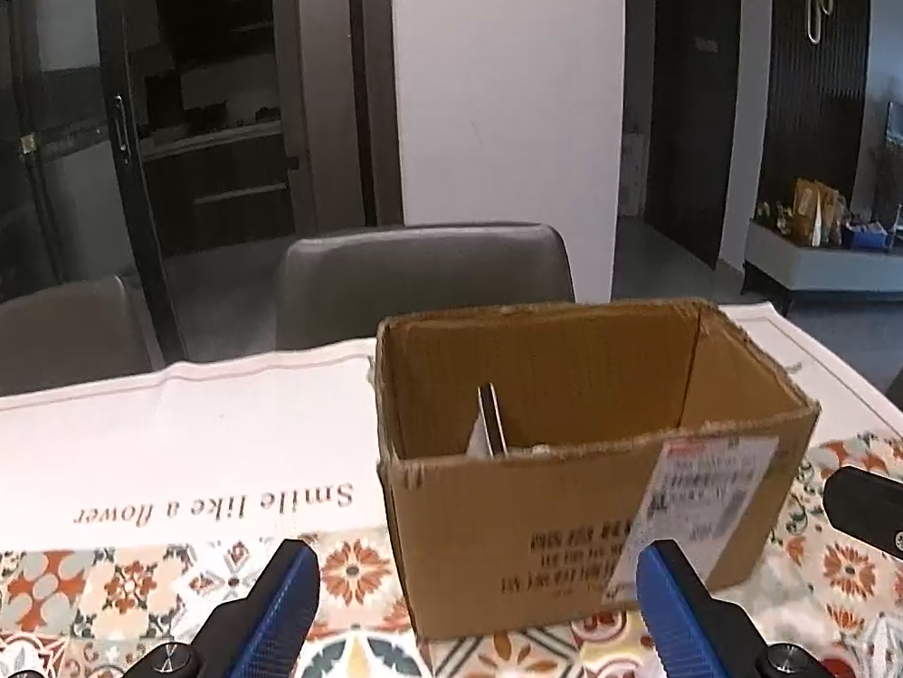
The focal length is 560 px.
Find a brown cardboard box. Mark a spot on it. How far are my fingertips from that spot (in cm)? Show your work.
Where the fingertips would meet: at (476, 550), depth ≈ 13.1 cm
Brown cardboard box: at (622, 404), depth ≈ 41.6 cm
Forward = object depth − fingertip depth = 41.6 − 13.1 = 28.5 cm
Right of the fingertips ≈ 11.0 cm
Down from the fingertips ≈ -3.6 cm
Total distance = √(forward² + right² + down²) = √(28.5² + 11.0² + (-3.6)²) = 30.8 cm
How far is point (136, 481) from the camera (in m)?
0.450
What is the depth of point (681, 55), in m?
2.643
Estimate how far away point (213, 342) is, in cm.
222.1
